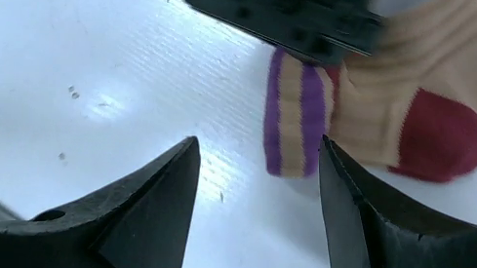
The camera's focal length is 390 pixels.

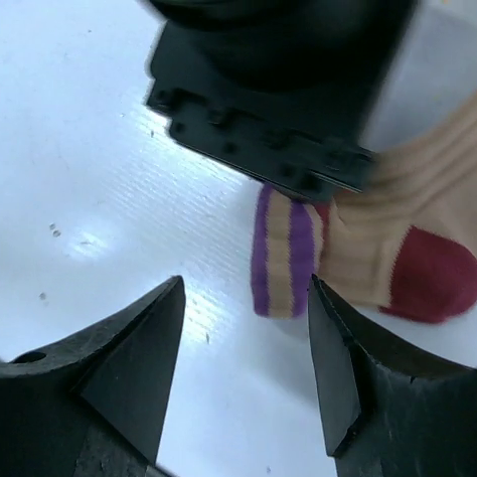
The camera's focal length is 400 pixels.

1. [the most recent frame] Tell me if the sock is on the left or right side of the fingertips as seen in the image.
right
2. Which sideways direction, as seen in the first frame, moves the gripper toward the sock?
right
